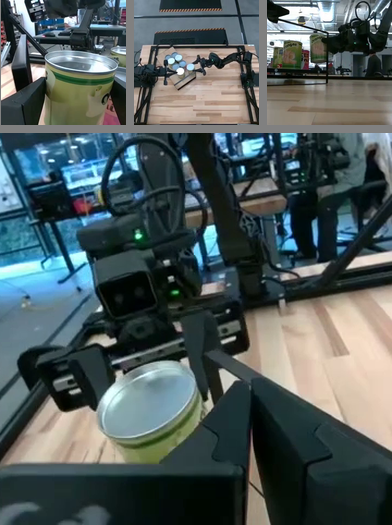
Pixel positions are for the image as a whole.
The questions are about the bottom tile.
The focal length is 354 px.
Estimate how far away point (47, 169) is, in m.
4.405
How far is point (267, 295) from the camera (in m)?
0.719
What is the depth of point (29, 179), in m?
4.451
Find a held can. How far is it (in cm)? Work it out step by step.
Pixel: (152, 412)
Edges: (111, 442), (193, 375)
Span in the image = sqrt((193 - 111)^2 + (442 - 375)^2) = 106 px
Real span ≈ 6.5 cm
Distance = focal length * real span / span in the image = 354 * 6.5 / 106 = 21.7 cm
